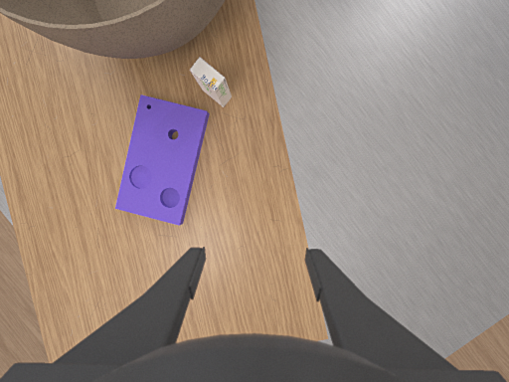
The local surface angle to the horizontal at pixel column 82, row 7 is 45°.
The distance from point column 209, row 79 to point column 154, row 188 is 0.142 meters.
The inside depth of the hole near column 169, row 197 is 0.007 meters.
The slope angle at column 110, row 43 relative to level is 82°.
